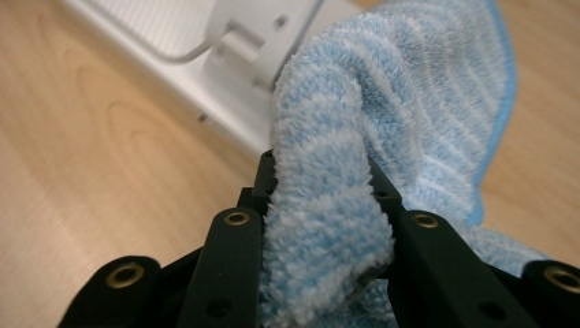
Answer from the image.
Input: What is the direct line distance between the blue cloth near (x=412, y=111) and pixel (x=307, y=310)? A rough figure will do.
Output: 8 cm
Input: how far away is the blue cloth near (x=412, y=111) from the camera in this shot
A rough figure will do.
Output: Roughly 11 cm from the viewpoint.
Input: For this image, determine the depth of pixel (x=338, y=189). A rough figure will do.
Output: Estimated at 7 cm.
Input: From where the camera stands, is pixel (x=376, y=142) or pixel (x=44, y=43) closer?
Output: Should be pixel (x=376, y=142).
